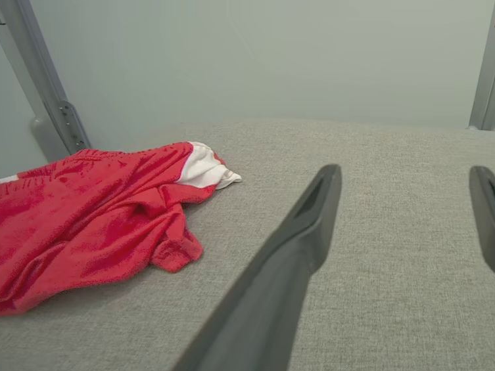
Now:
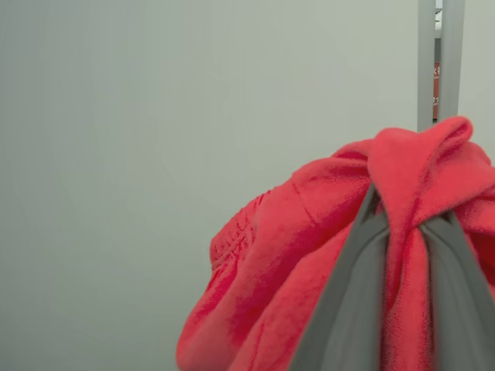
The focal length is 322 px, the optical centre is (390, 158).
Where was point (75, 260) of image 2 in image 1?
[177, 45]
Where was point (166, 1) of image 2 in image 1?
out of view
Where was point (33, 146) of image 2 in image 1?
out of view
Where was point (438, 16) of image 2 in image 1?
out of view
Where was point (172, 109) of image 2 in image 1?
out of view
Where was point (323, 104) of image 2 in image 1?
out of view
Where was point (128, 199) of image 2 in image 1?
out of view
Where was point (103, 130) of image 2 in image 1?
out of view
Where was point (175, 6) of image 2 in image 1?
out of view
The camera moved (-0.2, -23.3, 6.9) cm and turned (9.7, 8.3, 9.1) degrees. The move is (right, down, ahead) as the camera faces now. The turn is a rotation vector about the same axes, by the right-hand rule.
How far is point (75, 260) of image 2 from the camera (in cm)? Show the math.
Match in image 1: (177, 45)
Lens distortion: too large to triangulate
Estimated depth ≈ 55.4 cm
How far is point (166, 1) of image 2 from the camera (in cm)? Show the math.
Match in image 1: out of view, so can't triangulate
Estimated depth ≈ 45.2 cm
